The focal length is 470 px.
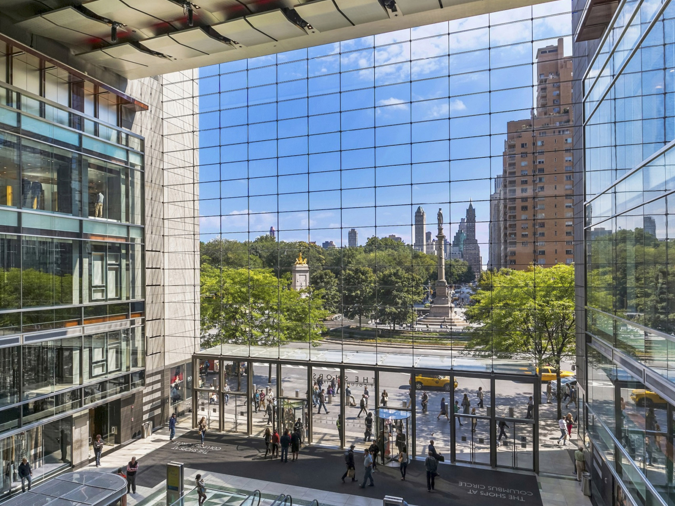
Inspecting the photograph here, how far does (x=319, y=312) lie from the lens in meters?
21.2

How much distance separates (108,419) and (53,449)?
8.10ft

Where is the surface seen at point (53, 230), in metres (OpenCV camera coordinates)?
(-9.27, -0.73, 15.85)

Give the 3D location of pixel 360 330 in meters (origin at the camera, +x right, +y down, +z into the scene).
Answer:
(0.98, 3.19, 19.43)

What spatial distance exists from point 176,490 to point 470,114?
53.9ft

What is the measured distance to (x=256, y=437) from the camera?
19820 mm

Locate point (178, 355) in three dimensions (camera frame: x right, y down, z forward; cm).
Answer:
(-715, 462, 2168)

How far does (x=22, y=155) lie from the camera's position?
48.3ft

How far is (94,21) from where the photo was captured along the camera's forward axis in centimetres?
1446

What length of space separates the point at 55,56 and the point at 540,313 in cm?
2139

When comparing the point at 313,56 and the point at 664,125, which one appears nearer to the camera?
the point at 664,125

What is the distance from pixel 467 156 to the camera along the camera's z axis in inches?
714

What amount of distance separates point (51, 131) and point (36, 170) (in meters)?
1.53

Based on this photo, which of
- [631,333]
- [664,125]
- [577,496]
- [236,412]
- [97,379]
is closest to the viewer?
[664,125]

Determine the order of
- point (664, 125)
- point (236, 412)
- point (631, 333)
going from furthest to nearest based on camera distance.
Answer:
point (236, 412) > point (631, 333) > point (664, 125)

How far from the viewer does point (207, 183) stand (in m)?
22.7

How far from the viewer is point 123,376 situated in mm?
18638

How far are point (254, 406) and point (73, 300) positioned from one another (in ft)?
28.4

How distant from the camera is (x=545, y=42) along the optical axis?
57.3ft

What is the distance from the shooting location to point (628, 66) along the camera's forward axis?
33.8 ft

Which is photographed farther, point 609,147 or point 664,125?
point 609,147

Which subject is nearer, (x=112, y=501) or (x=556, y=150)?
(x=112, y=501)

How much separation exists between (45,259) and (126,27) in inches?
307
